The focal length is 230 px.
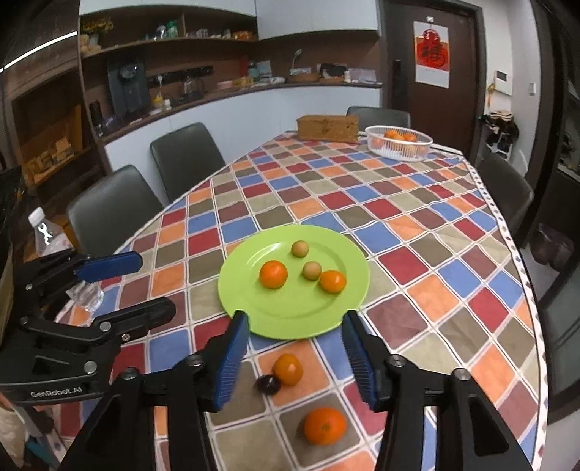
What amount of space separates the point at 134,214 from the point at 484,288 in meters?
1.07

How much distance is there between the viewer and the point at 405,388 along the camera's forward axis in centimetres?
5.8

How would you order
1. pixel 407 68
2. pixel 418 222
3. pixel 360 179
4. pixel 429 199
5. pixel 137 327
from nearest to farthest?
pixel 137 327 → pixel 418 222 → pixel 429 199 → pixel 360 179 → pixel 407 68

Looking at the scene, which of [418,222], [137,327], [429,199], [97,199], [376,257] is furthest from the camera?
[97,199]

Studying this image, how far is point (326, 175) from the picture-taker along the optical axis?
635 millimetres

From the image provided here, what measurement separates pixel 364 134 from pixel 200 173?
83.3 cm

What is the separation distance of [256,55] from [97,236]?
221.3 centimetres

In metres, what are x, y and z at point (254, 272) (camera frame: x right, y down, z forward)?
(-0.054, 0.057, 0.355)

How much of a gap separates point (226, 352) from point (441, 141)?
2524mm

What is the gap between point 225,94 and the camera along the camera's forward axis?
4.311 feet

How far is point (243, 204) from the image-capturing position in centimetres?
54.3

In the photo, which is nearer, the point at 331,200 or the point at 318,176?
the point at 331,200

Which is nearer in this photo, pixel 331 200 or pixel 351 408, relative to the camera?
pixel 351 408

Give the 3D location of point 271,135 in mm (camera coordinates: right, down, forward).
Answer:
(-157, -858, 1882)

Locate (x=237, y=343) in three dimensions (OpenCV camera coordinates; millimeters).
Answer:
(-25, 50, 98)

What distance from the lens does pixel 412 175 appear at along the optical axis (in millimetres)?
611

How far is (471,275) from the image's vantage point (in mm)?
303

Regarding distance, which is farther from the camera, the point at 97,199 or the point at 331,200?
the point at 97,199

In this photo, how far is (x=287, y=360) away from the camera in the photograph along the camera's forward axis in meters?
0.22

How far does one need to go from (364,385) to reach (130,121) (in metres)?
1.55

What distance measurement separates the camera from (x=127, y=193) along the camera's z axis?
757 mm

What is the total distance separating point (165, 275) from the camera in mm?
376

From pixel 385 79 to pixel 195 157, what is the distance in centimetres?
169.3
